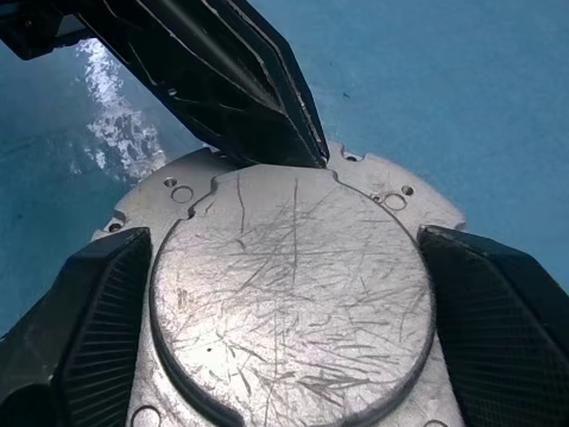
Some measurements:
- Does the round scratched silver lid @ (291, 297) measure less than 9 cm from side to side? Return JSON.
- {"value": true}
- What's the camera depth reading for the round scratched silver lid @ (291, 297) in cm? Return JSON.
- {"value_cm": 9.0}
